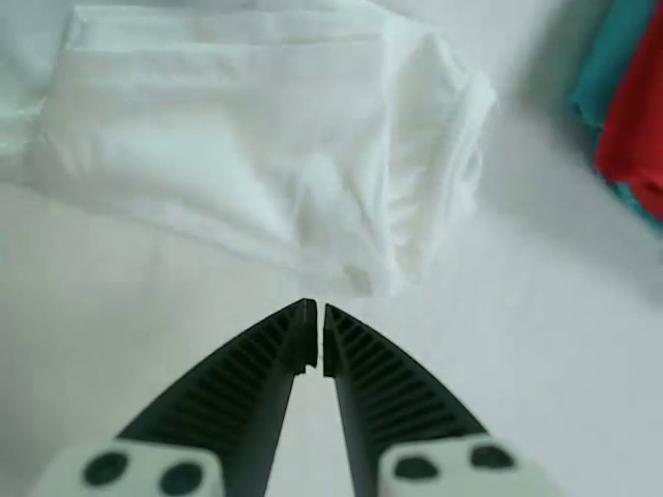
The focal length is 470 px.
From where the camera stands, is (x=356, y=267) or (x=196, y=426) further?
(x=356, y=267)

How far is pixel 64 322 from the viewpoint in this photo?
0.619 ft

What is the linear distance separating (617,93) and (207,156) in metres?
0.15

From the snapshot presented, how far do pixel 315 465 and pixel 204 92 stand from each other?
166mm

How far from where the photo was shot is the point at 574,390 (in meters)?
0.22

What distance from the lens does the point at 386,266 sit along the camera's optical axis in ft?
0.65

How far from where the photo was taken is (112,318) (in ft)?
0.62

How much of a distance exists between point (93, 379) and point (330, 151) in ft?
0.45

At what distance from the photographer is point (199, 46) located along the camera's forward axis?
0.17m

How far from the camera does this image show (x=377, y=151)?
18.7 cm

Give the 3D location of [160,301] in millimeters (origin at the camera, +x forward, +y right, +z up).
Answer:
(191, -74, -22)

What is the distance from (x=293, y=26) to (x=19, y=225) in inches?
5.06

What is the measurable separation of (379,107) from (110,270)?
12.4cm

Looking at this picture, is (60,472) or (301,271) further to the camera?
(301,271)

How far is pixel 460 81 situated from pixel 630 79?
5.8cm

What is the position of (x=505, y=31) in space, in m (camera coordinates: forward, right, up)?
(0.182, 0.064, 0.084)

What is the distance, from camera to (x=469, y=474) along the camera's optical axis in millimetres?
71

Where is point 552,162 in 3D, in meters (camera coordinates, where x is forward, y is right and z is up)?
(0.194, 0.088, 0.036)

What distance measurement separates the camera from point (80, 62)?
0.554ft

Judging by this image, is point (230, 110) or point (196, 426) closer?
point (196, 426)

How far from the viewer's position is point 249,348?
0.358 feet
